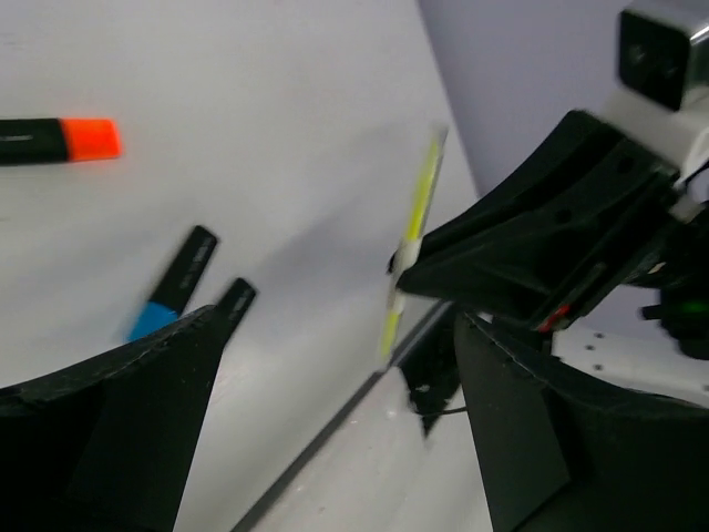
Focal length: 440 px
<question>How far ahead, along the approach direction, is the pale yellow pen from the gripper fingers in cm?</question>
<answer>5.0</answer>
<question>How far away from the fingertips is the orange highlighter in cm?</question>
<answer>24.0</answer>
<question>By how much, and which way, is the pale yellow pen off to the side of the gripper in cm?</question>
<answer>3.1 right</answer>
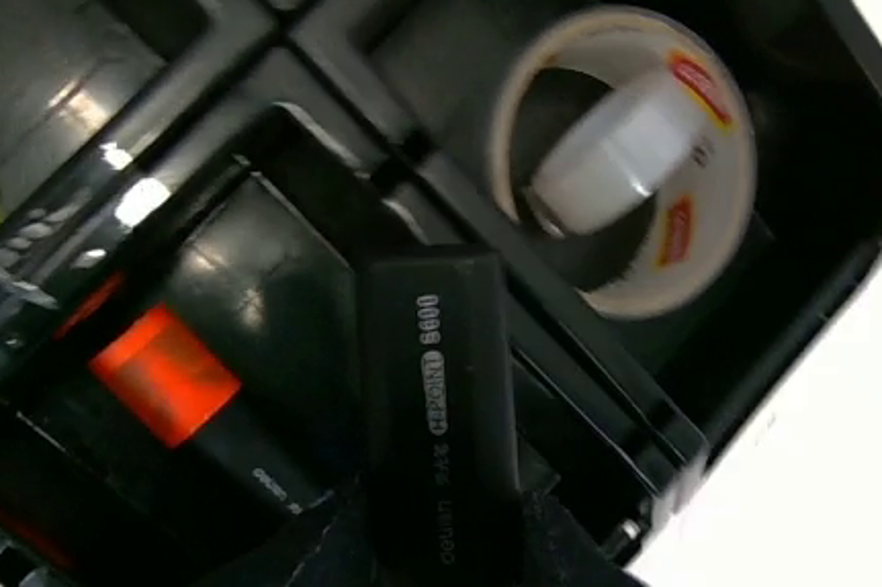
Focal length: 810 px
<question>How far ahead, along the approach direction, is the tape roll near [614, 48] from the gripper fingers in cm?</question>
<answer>15.0</answer>
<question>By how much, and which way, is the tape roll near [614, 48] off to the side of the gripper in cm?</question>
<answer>4.5 right</answer>
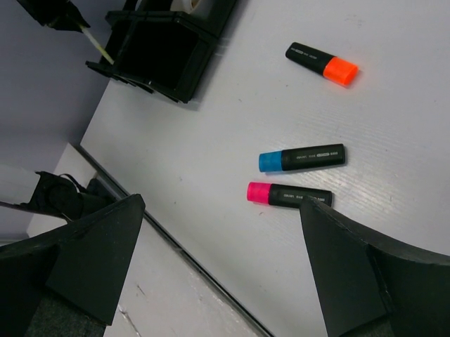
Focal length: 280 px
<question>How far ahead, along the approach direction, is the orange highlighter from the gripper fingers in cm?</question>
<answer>21.8</answer>
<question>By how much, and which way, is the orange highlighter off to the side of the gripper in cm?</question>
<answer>13.0 right</answer>
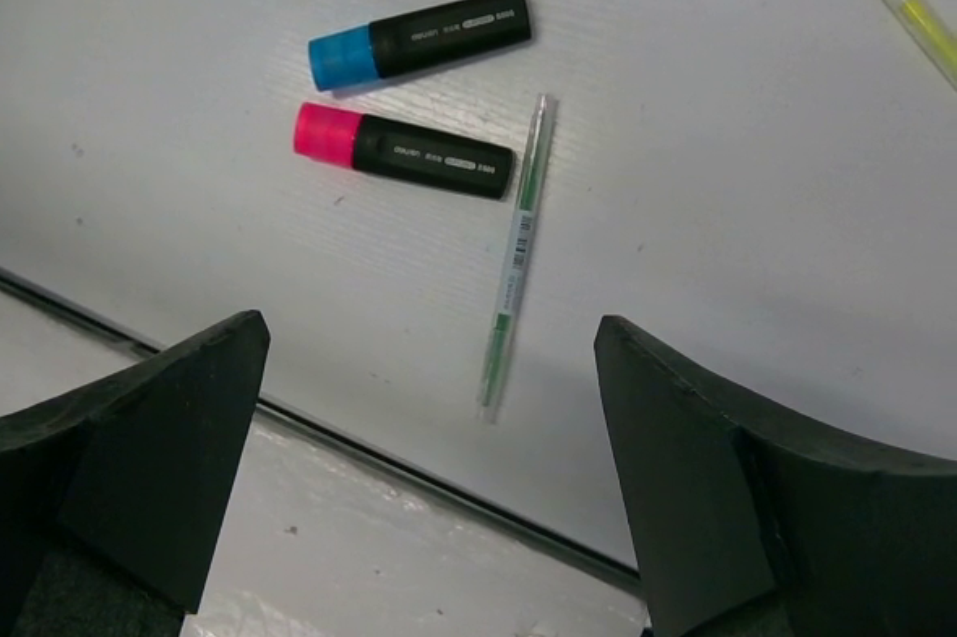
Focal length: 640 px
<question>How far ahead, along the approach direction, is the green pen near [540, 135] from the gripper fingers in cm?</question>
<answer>14.4</answer>
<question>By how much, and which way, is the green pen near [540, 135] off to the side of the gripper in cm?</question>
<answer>4.5 right</answer>
